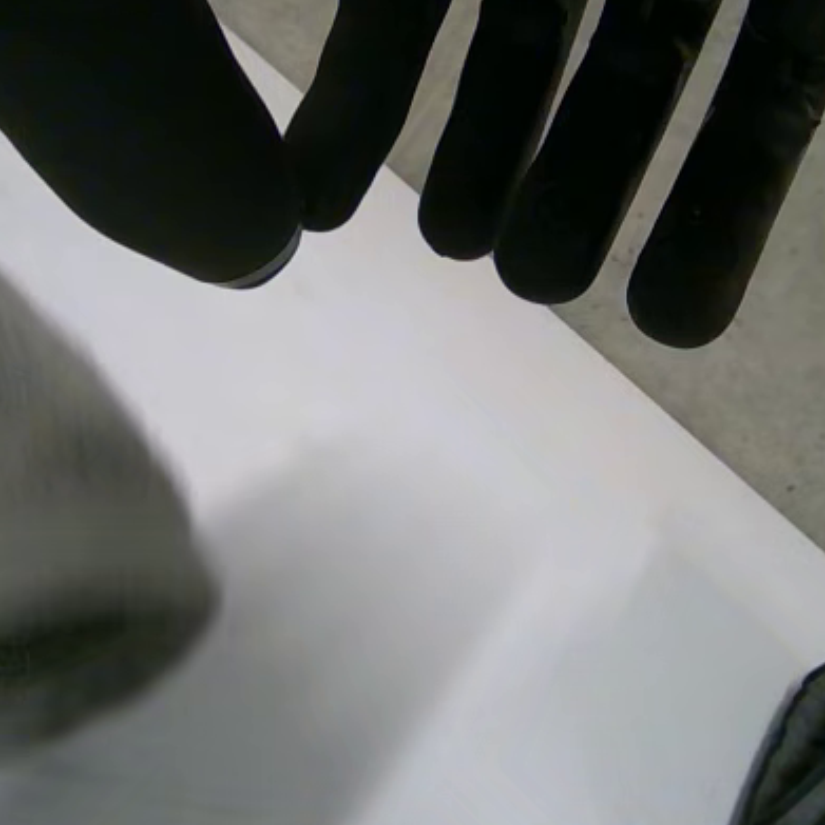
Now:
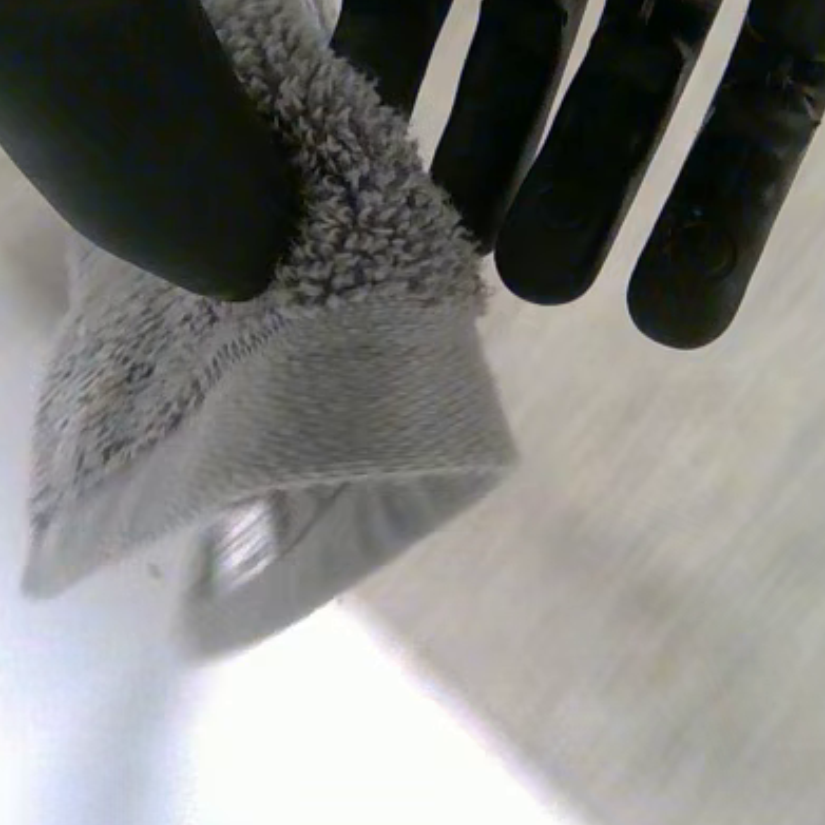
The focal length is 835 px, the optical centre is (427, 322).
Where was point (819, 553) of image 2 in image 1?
out of view
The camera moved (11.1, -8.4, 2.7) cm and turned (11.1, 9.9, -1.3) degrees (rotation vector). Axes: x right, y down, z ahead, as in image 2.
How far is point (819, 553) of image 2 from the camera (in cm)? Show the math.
Same point in image 1: out of view, so can't triangulate
Depth by eye ≈ 52.0 cm
